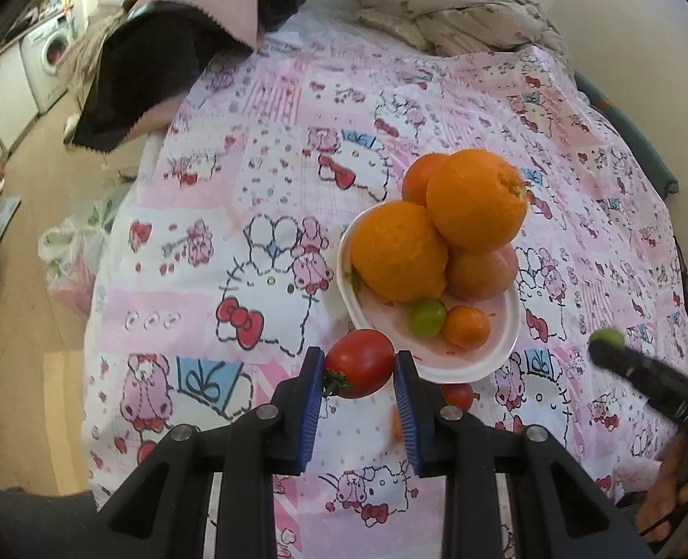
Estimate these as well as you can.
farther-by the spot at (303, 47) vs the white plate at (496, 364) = 296 millimeters
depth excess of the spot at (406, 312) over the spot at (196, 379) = 75 millimeters
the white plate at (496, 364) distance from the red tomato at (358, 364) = 177 millimeters
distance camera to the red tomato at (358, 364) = 116 millimeters
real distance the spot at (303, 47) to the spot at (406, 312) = 663 millimeters
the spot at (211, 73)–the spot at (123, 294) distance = 365 millimeters
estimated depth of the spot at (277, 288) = 242 millimeters
